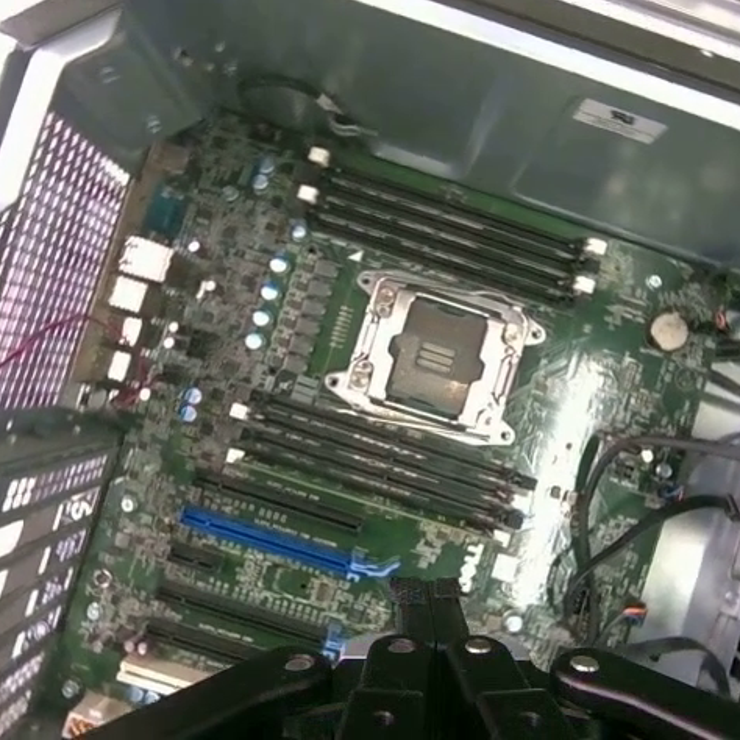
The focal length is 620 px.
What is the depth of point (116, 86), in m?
0.221
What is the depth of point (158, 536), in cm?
32.2
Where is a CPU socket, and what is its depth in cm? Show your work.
Location: (434, 364)
Opposite edges: (359, 334), (514, 381)
Size in the image = √((514 - 359)² + (381 - 334)²) = 162 px
True size ≈ 8.6 cm
Depth = focal length × true size / size in the image = 620 × 8.6 / 162 = 32.9 cm
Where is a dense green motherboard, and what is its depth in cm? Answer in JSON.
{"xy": [244, 439], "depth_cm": 31.4}
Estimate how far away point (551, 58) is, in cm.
17.9
